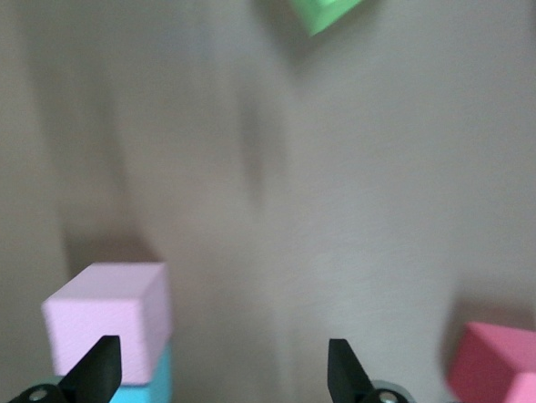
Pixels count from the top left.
<question>If paper is unrolled rightward across the image from beyond both, which of the pink block at pixel (114, 298) or the green block at pixel (318, 14) vanishes under it first?</question>
<answer>the pink block</answer>
<question>If columns are counted from the image's right edge, is the pink block at pixel (114, 298)'s column number minus the green block at pixel (318, 14)'s positive or negative?</question>
<answer>positive</answer>
